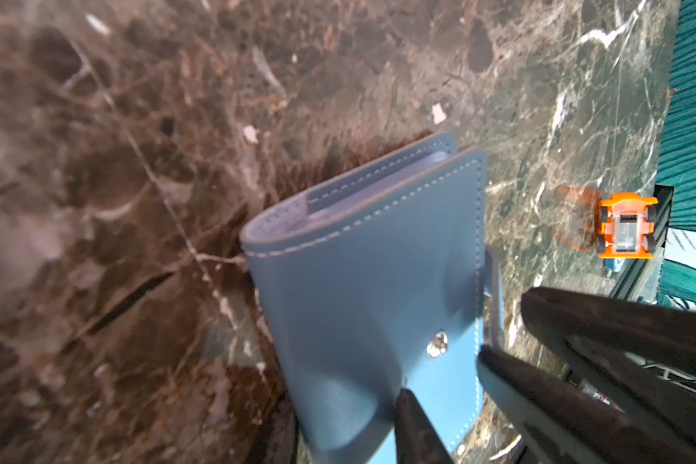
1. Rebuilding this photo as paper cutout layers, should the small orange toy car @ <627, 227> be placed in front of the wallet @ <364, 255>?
no
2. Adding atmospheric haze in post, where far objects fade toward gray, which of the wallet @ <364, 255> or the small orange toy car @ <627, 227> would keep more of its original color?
the wallet
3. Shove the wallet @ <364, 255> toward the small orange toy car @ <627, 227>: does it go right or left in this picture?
right
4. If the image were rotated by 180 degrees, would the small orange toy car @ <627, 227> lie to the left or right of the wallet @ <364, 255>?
left
